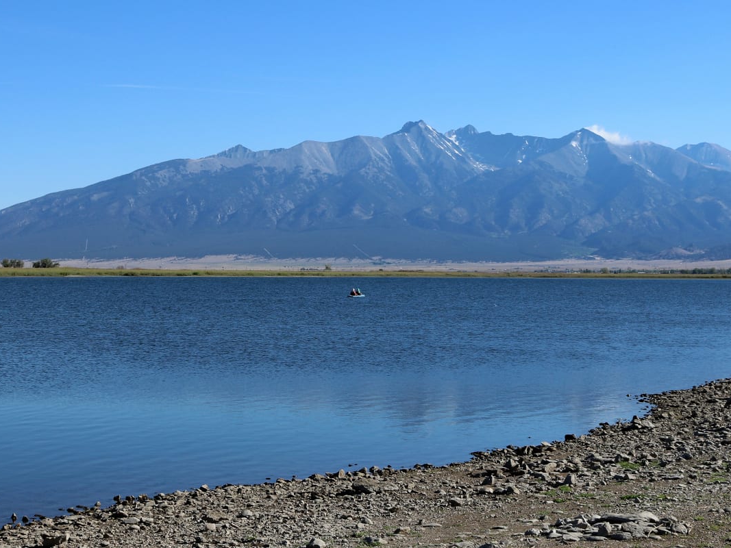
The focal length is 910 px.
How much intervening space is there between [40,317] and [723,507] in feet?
245

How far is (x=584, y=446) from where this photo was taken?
893 inches

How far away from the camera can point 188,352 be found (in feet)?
168

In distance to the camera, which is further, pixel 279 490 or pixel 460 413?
pixel 460 413

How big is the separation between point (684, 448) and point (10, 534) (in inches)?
564

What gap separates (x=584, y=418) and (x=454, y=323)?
4734 centimetres

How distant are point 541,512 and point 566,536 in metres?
2.24

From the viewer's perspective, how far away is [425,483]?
1911 centimetres

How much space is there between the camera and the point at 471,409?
31010 mm

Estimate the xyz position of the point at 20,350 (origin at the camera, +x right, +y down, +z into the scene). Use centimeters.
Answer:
(-1889, 421, 5168)

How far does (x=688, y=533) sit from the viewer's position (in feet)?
43.2

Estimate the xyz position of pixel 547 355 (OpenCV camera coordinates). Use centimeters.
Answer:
(1002, 449, 4982)

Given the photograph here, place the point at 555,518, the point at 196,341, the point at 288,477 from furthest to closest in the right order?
the point at 196,341, the point at 288,477, the point at 555,518

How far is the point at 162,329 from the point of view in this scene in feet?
223

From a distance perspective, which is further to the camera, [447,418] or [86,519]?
[447,418]

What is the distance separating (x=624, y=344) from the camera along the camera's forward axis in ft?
190

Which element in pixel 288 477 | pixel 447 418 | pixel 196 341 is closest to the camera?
pixel 288 477

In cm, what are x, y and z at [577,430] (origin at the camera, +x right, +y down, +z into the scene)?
(624, 462, 2655)

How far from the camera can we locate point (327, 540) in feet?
47.4

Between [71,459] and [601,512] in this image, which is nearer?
[601,512]

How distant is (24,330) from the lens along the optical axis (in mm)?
66355

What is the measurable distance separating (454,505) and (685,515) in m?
4.17

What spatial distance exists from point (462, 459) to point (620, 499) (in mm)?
7108
